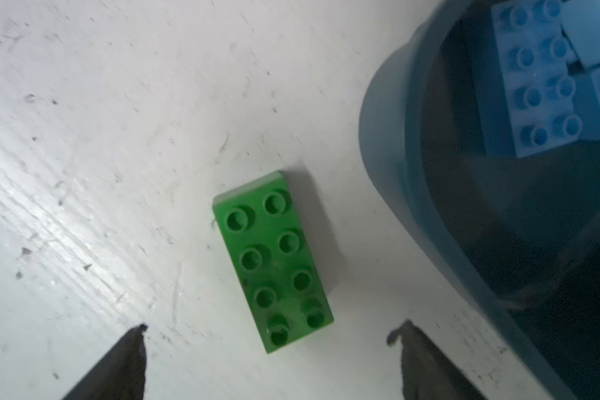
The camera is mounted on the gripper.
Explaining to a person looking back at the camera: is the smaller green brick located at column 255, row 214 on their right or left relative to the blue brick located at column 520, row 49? Right.
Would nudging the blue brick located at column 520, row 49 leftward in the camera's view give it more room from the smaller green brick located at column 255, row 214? No.
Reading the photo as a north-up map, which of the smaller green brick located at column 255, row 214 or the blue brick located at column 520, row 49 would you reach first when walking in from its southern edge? The smaller green brick.
